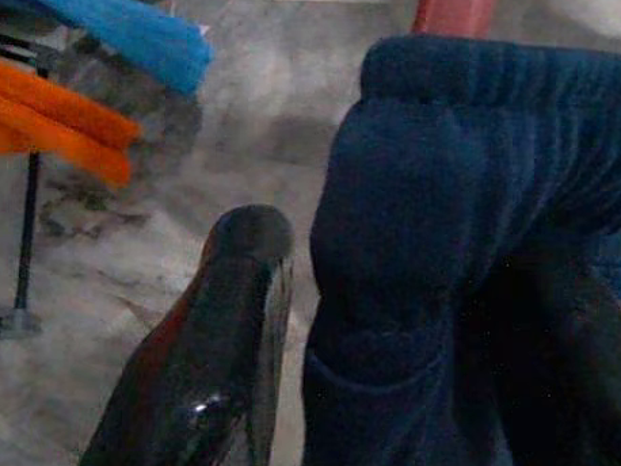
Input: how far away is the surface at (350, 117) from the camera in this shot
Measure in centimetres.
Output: 7.1cm
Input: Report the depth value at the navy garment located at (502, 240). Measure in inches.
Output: 2.9in
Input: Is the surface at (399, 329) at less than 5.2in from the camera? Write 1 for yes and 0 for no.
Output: 1
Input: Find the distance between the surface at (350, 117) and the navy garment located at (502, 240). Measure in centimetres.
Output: 2.7cm
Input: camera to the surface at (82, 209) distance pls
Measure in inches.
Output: 44.2in
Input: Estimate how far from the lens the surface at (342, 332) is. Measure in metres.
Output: 0.074m
